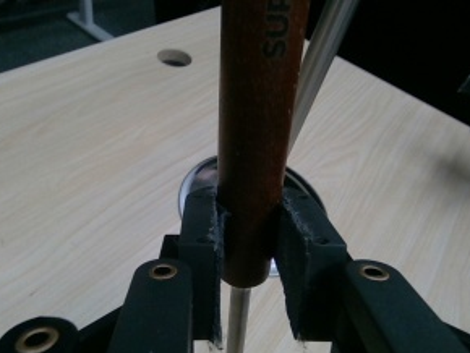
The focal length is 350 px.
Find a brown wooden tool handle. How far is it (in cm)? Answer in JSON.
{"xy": [264, 23], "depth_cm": 6.9}
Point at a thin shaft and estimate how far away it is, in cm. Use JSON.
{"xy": [240, 295], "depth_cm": 12.6}
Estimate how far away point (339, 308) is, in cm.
7.5
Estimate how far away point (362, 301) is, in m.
0.062
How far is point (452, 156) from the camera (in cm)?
47.3
